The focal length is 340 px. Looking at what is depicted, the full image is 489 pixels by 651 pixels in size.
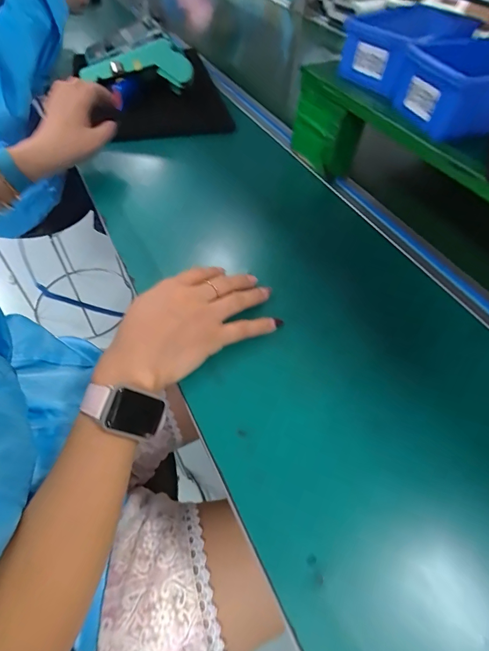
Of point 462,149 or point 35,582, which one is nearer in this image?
point 35,582

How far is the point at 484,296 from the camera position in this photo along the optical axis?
36.9 cm

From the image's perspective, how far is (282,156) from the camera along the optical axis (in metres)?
0.542

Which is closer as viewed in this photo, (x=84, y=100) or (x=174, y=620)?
(x=174, y=620)

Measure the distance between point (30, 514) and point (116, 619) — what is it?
0.421ft

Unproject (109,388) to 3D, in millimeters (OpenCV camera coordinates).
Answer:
(-97, 46, 240)

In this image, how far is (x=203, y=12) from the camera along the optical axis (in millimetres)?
1931

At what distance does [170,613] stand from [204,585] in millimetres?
32

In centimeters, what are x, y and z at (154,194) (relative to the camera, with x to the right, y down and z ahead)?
(-18.3, -26.3, 68.9)

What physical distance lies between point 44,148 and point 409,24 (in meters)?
0.421

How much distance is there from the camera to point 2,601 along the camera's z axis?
0.604 ft

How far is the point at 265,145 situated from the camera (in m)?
0.561

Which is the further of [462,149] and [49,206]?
[49,206]

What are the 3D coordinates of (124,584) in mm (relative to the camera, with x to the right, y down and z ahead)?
(-102, 219, 278)

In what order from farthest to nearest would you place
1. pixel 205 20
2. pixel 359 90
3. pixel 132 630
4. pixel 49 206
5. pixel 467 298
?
pixel 205 20, pixel 49 206, pixel 359 90, pixel 467 298, pixel 132 630

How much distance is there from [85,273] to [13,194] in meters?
0.964

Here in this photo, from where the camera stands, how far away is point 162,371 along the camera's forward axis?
10.50 inches

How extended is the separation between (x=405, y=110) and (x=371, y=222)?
4.66 inches

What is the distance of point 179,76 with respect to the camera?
53.1 cm

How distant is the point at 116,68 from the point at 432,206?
498mm

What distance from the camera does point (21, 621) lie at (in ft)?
0.599

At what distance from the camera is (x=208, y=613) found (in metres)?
0.272

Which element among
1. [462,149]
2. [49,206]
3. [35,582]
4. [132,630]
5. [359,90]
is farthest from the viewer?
[49,206]
